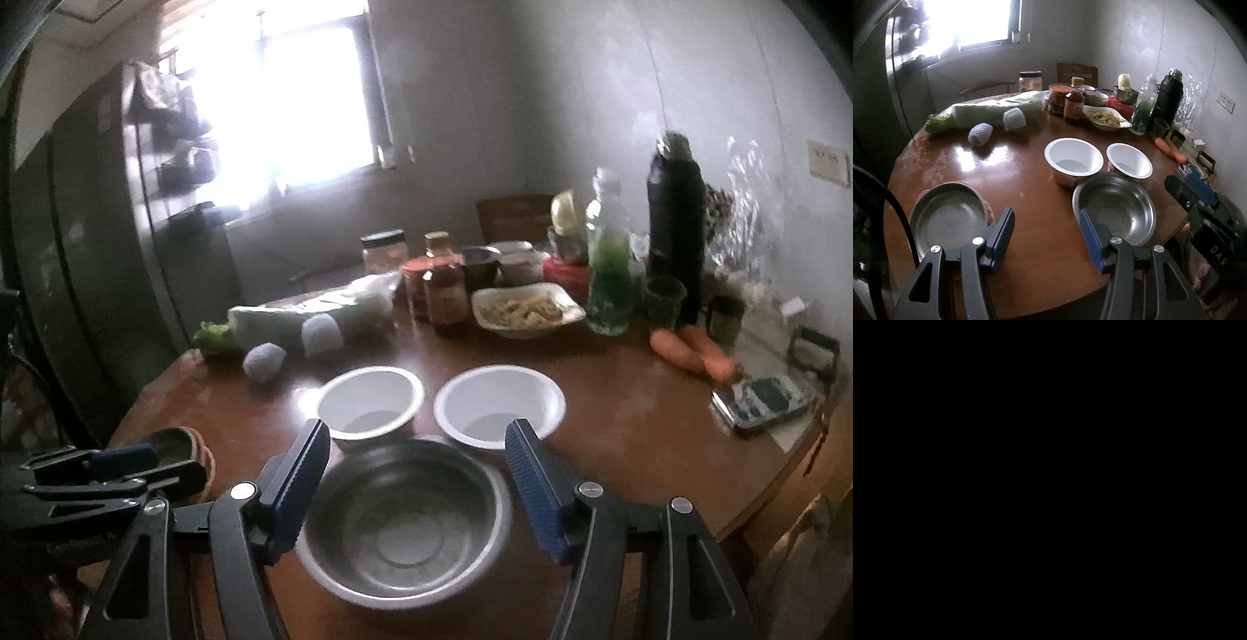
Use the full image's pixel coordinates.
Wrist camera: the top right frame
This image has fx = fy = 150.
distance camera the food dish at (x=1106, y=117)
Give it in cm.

47.0 centimeters.

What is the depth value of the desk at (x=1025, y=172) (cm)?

30.6 centimeters.

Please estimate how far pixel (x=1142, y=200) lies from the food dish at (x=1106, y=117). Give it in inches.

13.4 inches.

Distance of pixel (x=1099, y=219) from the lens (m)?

0.235 meters.

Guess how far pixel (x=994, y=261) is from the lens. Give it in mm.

65 millimeters.

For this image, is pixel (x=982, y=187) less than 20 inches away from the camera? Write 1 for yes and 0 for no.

1

